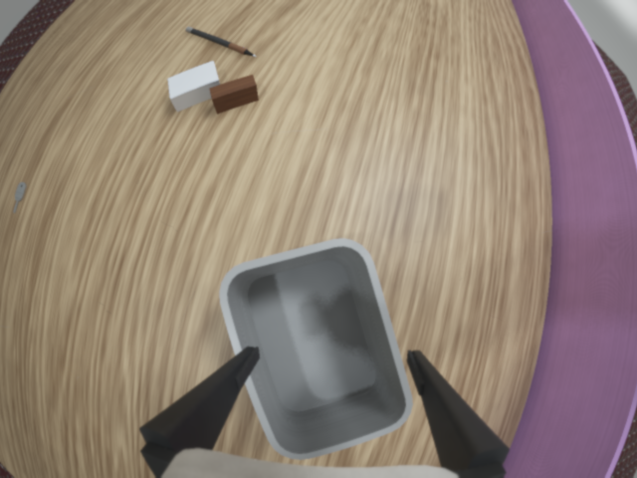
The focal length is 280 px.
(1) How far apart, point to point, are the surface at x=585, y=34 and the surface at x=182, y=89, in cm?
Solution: Approximately 62.9 centimeters.
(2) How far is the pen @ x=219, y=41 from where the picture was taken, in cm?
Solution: Approximately 29.6 centimeters.
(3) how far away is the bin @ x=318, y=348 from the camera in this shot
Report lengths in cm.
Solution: Approximately 24.0 centimeters.
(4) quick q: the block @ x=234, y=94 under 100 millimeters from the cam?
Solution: Nope.
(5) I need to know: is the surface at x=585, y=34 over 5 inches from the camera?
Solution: Yep.
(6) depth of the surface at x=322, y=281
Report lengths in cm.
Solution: Approximately 25.2 centimeters.
